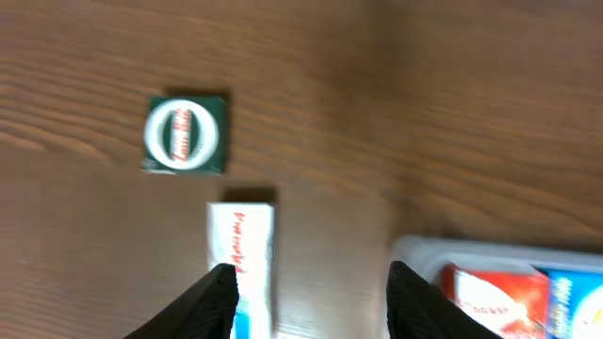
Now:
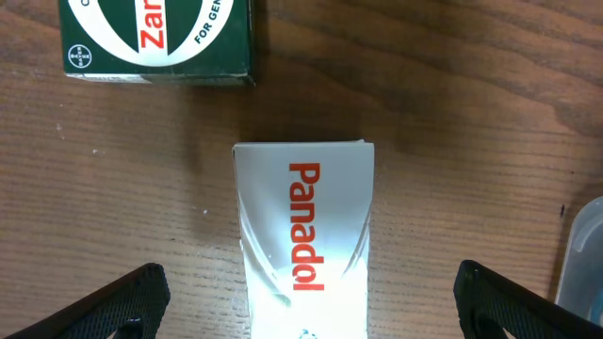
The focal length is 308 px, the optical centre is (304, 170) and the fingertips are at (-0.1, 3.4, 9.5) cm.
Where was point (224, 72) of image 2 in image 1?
[209, 172]
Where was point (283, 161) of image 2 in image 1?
[230, 211]
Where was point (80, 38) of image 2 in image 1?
[150, 156]
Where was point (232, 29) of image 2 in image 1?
[214, 154]
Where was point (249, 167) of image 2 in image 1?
[214, 213]
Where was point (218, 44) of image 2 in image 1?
[207, 160]
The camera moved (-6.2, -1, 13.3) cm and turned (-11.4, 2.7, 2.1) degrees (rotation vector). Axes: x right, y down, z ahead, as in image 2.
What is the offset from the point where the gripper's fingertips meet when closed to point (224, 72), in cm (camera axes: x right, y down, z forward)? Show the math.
Match in image 1: (209, 172)
Lens distortion: small
Without the rotation = (209, 172) rotated by (11.4, -2.7, -2.1) degrees = (190, 113)
Shift in y = 113 - 72 = 41 px
Pixels from centre = 113 - 170 = -57 px
Depth = (focal length * move down - pixels from centre * move ahead) / shift = (308 * (-1) - (-57) * 13.3) / 41 = (-308 - (-758.1)) / 41 = 450.1 / 41 = 11.0 cm
Right of the camera = (x - centre x) * depth / focal length = (224 - 304) * 11.0 / 308 = -2.9 cm
Down from the camera = (y - centre y) * depth / focal length = (72 - 170) * 11.0 / 308 = -3.5 cm
From the fingertips = (right, down, depth) - fingertips = (-2.9, -3.5, 11.0) - (-0.1, 3.4, 9.5) = (-2.8, -6.9, 1.5) cm
If I closed now, would that point be between the fingertips? no
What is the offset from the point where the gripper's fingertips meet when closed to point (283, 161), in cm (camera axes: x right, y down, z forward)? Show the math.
Match in image 1: (230, 211)
Lens distortion: small
Without the rotation = (230, 211) rotated by (11.4, -2.7, -2.1) degrees = (215, 153)
Shift in x = 215 - 283 = -68 px
Pixels from centre = 215 - 304 = -89 px
Depth = (focal length * move right - pixels from centre * move ahead) / shift = (308 * (-6.2) - (-89) * 13.3) / (-68) = (-1909.6 - (-1183.7)) / (-68) = -725.9 / (-68) = 10.7 cm
Right of the camera = (x - centre x) * depth / focal length = (283 - 304) * 10.7 / 308 = -0.7 cm
Down from the camera = (y - centre y) * depth / focal length = (161 - 170) * 10.7 / 308 = -0.3 cm
From the fingertips = (right, down, depth) - fingertips = (-0.7, -0.3, 10.7) - (-0.1, 3.4, 9.5) = (-0.6, -3.7, 1.2) cm
If I closed now, would that point be between the fingertips? no
